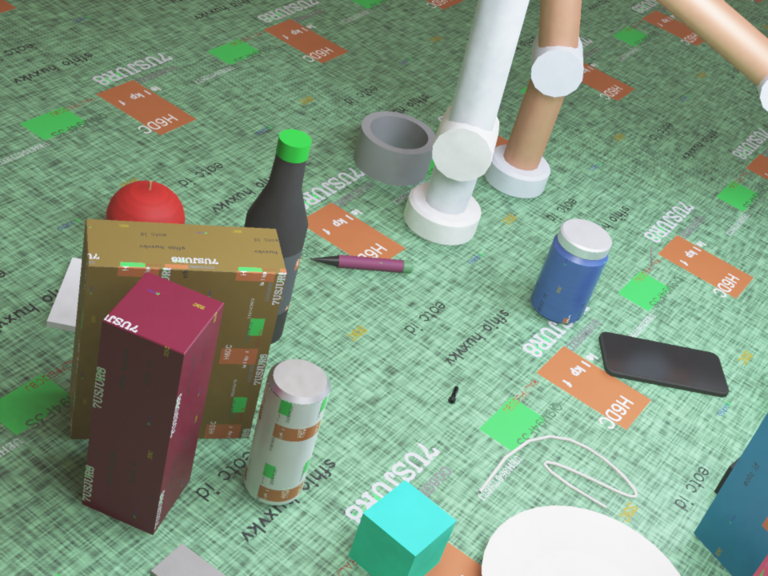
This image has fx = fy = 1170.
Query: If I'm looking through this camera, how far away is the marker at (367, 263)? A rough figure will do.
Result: Around 1.3 m.
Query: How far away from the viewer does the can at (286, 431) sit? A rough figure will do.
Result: Around 1.0 m.
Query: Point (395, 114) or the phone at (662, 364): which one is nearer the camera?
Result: The phone at (662, 364).
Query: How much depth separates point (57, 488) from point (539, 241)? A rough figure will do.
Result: Around 0.5 m.
